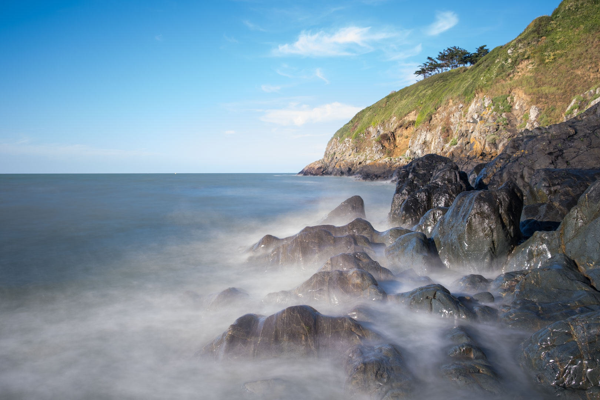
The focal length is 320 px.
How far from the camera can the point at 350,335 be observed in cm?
454

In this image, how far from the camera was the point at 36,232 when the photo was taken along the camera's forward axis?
14062 mm

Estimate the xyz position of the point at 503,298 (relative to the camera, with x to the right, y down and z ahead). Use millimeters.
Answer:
(3430, 1661, 5449)

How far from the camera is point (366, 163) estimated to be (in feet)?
189

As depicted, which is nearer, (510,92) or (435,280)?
(435,280)

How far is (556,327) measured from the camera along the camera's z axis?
3.72m

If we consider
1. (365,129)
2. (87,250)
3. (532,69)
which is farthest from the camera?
(365,129)

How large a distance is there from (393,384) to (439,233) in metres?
5.21

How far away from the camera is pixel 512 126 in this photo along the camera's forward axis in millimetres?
27844

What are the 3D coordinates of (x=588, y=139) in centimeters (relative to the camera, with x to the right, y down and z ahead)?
(1097, -231, 1230)

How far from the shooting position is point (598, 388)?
3.22 metres

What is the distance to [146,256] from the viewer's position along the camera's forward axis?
10992mm

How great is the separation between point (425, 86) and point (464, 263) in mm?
53291

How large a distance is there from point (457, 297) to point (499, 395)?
2.01 meters

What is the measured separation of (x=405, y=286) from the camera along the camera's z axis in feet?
21.0

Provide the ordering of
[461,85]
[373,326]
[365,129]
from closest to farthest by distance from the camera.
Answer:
[373,326] → [461,85] → [365,129]

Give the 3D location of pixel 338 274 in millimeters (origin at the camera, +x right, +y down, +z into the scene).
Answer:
(742, 1424, 6211)

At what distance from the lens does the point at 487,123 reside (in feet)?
97.1

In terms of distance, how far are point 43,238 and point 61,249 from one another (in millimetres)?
2269

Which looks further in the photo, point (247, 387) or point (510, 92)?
point (510, 92)

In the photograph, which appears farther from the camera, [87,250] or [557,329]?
[87,250]

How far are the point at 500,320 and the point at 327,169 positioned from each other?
2887 inches

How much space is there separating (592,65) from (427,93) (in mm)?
25267
